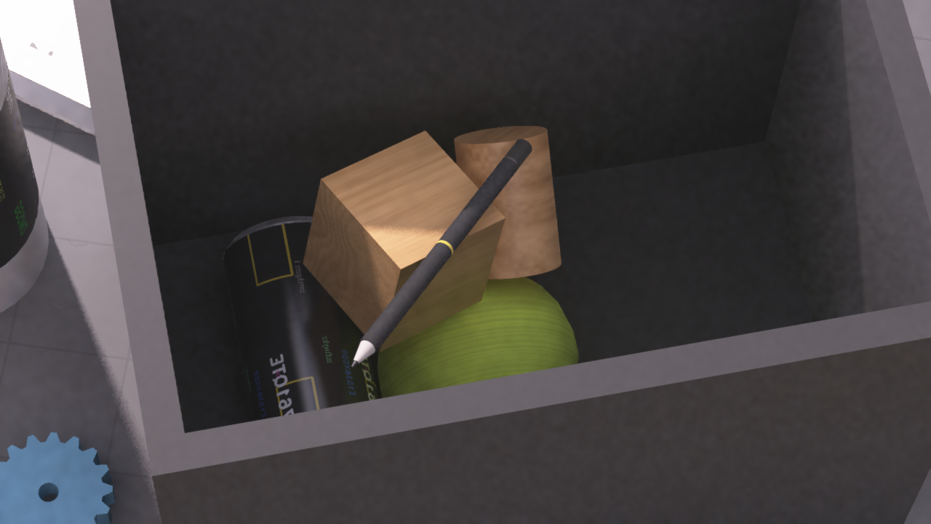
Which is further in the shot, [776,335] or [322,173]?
[322,173]

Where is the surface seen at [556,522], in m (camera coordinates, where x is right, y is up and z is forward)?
(0.035, -0.100, 1.137)

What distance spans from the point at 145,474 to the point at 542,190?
0.21 m

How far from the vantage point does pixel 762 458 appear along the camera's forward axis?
1117mm

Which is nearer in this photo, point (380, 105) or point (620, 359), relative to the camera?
point (620, 359)

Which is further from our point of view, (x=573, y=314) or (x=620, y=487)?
(x=573, y=314)

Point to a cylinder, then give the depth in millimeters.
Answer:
[517, 199], 1172 millimeters

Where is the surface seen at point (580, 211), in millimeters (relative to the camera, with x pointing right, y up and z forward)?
(50, 22, 1292)

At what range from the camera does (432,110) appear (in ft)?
3.99

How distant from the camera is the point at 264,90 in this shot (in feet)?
3.84

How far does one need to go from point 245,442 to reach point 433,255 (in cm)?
13.5

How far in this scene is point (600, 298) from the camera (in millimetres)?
1275

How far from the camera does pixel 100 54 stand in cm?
107.3

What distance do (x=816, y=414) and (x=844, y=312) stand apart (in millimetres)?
135

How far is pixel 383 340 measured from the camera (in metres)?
1.08

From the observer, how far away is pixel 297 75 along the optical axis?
1165 mm

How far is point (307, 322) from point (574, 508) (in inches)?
5.97

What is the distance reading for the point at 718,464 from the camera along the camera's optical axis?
3.654 ft
